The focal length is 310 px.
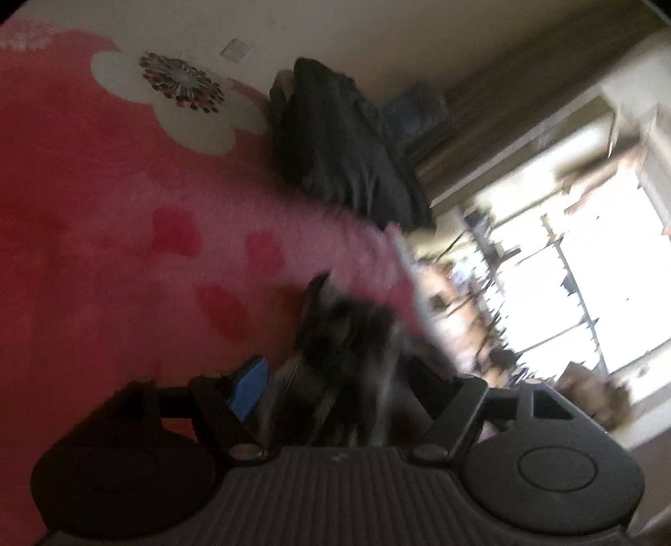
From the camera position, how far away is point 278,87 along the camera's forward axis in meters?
0.351

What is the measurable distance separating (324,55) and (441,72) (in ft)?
1.927

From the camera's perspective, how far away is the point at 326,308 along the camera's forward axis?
27.5 cm

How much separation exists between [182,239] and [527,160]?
5.681 feet

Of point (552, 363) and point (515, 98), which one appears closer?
point (515, 98)

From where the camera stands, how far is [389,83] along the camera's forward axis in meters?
1.197

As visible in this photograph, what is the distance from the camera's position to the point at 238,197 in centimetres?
28.3

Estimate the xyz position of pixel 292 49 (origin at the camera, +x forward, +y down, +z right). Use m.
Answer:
(0.931, -0.904, -0.171)

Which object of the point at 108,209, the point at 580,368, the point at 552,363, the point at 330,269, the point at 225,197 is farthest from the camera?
the point at 552,363

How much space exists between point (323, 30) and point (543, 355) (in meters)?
2.885

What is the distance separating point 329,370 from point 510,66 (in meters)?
1.613

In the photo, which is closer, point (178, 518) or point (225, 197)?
point (178, 518)

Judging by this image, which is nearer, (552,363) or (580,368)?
(580,368)

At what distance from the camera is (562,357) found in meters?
2.226

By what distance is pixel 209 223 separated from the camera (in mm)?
243

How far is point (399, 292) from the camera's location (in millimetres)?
449

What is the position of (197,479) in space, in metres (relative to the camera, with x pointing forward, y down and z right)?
(0.050, 0.039, -0.028)

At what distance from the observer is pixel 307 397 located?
0.727ft

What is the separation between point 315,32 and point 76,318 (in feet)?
4.015

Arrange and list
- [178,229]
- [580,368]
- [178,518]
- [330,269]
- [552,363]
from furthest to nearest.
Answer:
[552,363]
[580,368]
[330,269]
[178,229]
[178,518]

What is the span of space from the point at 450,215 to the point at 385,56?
0.971 metres

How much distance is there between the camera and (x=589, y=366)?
4.190ft

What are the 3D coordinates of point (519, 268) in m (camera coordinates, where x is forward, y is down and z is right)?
(2.566, -0.175, 1.707)
